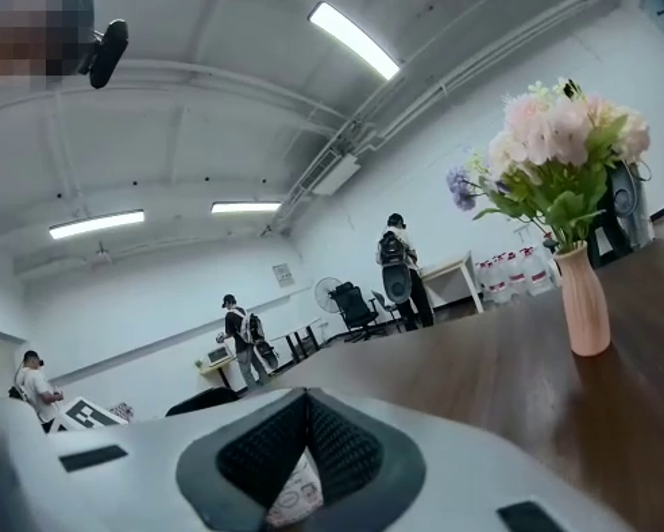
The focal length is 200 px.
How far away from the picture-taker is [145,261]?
2.633 metres

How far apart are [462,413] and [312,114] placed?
3017 millimetres

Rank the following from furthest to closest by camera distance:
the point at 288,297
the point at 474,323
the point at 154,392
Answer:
the point at 288,297 > the point at 154,392 > the point at 474,323

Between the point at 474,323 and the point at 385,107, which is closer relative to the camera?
the point at 474,323

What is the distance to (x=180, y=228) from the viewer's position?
9.710 ft

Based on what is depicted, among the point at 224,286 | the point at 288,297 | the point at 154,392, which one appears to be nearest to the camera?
the point at 154,392

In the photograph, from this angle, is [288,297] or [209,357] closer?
[209,357]

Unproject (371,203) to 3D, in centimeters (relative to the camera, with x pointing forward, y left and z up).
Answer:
(348.1, -69.2, 108.5)

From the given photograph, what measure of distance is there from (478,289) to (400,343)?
8.852 ft

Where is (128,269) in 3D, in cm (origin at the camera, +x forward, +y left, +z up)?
(241.2, 327.2, 2.4)

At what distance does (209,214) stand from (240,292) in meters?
1.548

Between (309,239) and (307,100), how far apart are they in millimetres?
2798

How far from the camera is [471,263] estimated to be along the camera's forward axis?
8.340 feet

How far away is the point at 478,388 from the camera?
8.71 inches

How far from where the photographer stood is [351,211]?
3.772m

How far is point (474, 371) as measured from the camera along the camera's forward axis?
26.2 centimetres

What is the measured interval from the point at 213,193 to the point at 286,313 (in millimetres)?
2656

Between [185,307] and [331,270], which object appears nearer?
[185,307]

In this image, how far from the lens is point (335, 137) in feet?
8.371

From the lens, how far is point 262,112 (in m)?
2.079

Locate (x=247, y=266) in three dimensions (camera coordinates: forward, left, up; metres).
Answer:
(3.916, 1.701, 0.003)

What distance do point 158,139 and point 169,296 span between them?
7.701 feet

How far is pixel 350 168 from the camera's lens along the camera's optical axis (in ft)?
10.574
